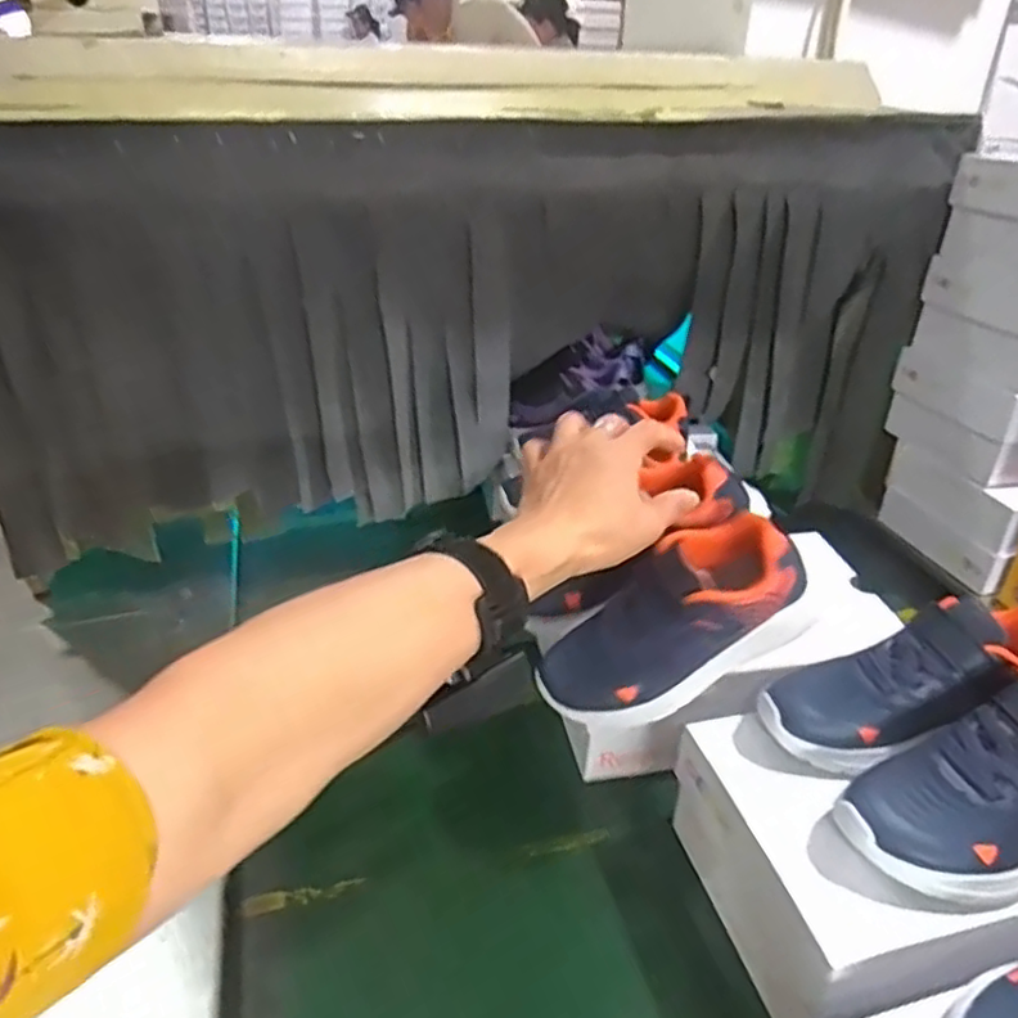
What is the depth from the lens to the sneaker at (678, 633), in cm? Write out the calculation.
Edge pixels: (545, 701), (796, 547)
Real size across the view ≈ 21.3 cm
Apparent size = sqrt((796 - 545)^2 + (701 - 547)^2) = 294 px
Focal length ≈ 800 px
Distance = focal length * real size / apparent size = 800 * 21.3 / 294 = 58.0 cm
